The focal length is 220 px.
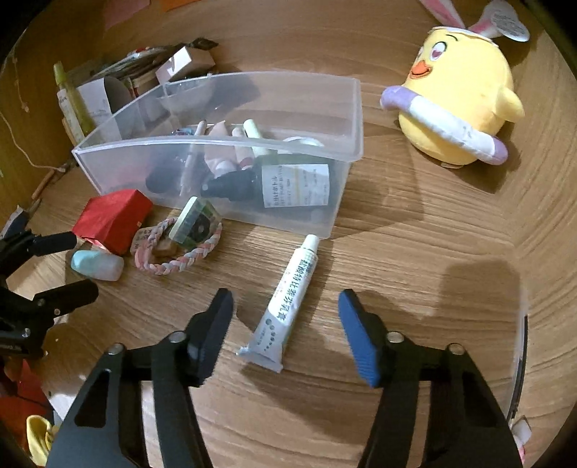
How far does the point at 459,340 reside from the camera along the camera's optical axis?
0.338ft

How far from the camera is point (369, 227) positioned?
159 mm

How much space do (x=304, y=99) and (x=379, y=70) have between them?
156 millimetres

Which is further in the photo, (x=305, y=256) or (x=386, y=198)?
(x=386, y=198)

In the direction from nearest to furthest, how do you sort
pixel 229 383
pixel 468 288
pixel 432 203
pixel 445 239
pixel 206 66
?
pixel 229 383
pixel 468 288
pixel 445 239
pixel 432 203
pixel 206 66

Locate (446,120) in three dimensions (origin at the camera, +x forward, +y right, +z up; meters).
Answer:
(0.131, 0.137, 0.100)

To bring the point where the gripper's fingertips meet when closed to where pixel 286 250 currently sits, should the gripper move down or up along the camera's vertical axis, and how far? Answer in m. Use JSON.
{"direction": "up", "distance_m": 0.029}

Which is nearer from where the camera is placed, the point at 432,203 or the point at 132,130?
the point at 432,203

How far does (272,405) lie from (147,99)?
335 mm

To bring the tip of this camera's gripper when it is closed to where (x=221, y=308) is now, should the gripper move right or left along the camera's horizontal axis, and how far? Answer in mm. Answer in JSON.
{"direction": "left", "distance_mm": 29}

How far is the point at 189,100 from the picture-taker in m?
0.236

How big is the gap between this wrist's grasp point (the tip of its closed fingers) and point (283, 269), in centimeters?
2.2

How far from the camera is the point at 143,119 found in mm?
211

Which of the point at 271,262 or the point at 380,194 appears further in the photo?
the point at 380,194

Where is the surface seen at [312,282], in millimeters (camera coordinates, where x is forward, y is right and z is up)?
(137, 18, -27)

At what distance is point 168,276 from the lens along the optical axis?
5.58 inches

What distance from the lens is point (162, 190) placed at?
15.9 cm

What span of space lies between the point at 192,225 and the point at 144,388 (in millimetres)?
114

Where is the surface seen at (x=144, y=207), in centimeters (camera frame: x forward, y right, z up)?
(16.3, -12.1, 2.8)

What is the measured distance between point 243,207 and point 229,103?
17.2 cm

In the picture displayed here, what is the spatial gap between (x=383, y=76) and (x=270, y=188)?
0.289m

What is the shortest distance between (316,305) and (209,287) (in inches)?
2.70

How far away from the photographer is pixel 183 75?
0.251 metres

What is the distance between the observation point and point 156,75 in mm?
240

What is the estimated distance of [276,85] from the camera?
0.202 m

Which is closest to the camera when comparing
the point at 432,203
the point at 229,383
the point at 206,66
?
the point at 229,383

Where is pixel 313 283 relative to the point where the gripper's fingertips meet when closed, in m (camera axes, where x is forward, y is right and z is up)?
(0.007, 0.017, 0.009)
